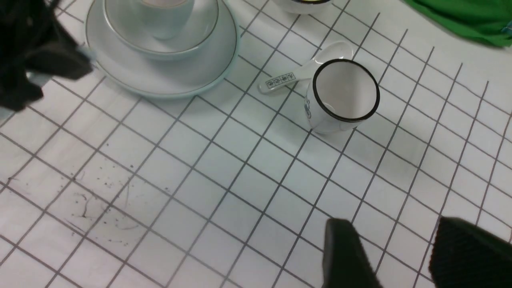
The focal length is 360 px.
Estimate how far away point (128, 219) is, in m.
0.39
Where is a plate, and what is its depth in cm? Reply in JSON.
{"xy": [157, 79], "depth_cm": 43.2}
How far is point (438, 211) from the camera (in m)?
0.47
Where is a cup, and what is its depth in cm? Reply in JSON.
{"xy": [344, 94], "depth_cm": 44.2}
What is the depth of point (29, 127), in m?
0.40
